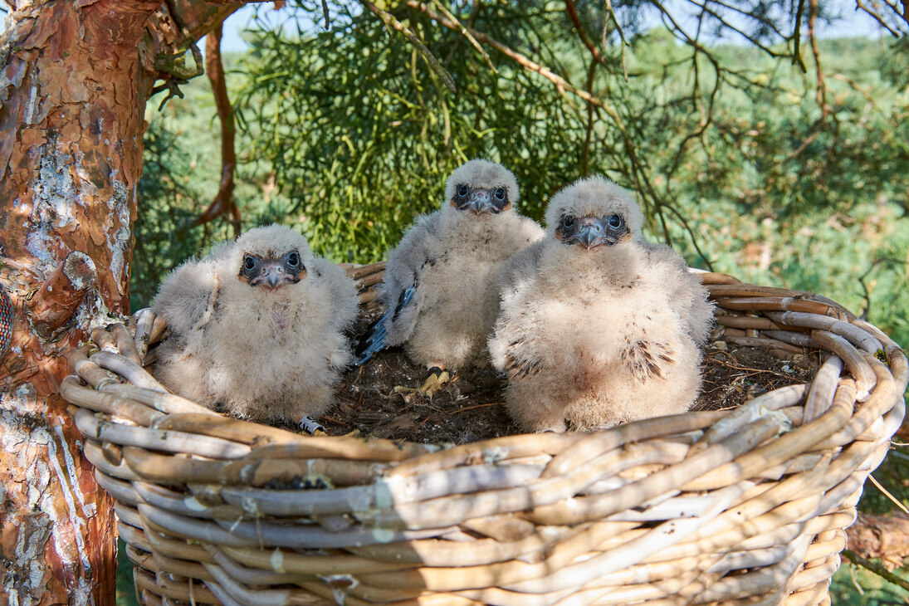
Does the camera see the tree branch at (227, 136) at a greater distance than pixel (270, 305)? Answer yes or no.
Yes.
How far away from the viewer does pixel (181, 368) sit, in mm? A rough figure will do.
The camera is 875 mm from pixel (181, 368).
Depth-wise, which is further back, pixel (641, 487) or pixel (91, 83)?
Farther: pixel (91, 83)
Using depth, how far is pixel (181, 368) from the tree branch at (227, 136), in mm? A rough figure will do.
Estimated: 441 mm.
